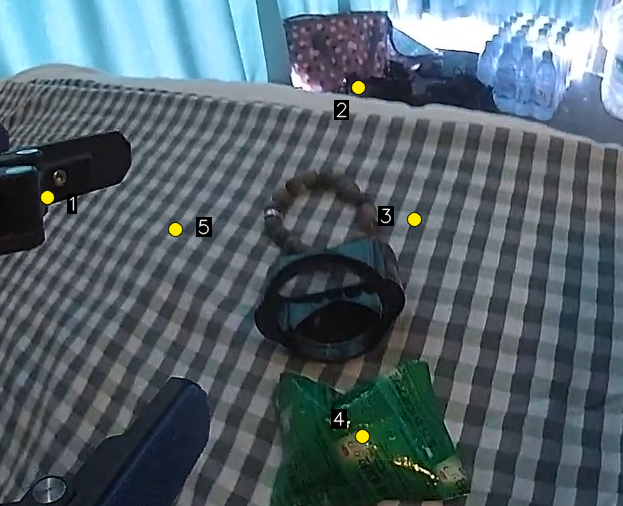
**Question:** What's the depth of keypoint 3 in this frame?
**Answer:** 29.9 centimeters

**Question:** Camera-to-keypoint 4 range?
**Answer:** 20.0 centimeters

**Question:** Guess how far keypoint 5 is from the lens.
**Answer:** 34.2 centimeters

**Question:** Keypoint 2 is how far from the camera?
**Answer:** 132.8 centimeters

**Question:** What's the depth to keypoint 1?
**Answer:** 14.0 centimeters

